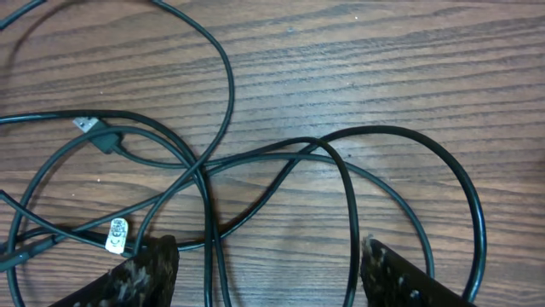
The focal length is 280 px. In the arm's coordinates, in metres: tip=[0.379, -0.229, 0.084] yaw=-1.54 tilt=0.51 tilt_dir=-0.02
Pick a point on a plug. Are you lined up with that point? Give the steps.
Plug: pixel (106, 141)
Spot straight below the gripper: (268, 212)
Offset right in the picture ~ -0.105 m
Offset up in the picture ~ 0.045 m
Picture right, in the arm's axes = (cos(yaw), sin(yaw)) = (cos(-1.54), sin(-1.54)) = (0.031, -1.000)
Picture up, in the arm's axes = (-sin(yaw), cos(yaw)) = (1.000, 0.031)
Move = offset right * picture right + offset up * picture up = -0.105 * (0.031, -1.000) + 0.045 * (1.000, 0.031) = (0.042, 0.106) m
New position = tip + move = (0.379, -0.229) + (0.042, 0.106) = (0.421, -0.123) m
Distance to move = sqrt(0.042**2 + 0.106**2) = 0.114 m
Lined up (within 0.02 m)? 0.114 >= 0.02, so no
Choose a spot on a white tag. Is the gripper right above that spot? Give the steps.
White tag: pixel (116, 240)
Spot straight below the gripper: (268, 212)
Offset right in the picture ~ -0.094 m
Offset up in the picture ~ -0.016 m
Picture right, in the arm's axes = (cos(yaw), sin(yaw)) = (cos(-1.54), sin(-1.54)) = (0.031, -1.000)
Picture up, in the arm's axes = (-sin(yaw), cos(yaw)) = (1.000, 0.031)
Move = offset right * picture right + offset up * picture up = -0.094 * (0.031, -1.000) + (-0.016) * (1.000, 0.031) = (-0.019, 0.094) m
New position = tip + move = (0.379, -0.229) + (-0.019, 0.094) = (0.360, -0.135) m
Distance to move = sqrt((-0.019)**2 + 0.094**2) = 0.096 m
Lined up (within 0.02 m)? 0.096 >= 0.02, so no
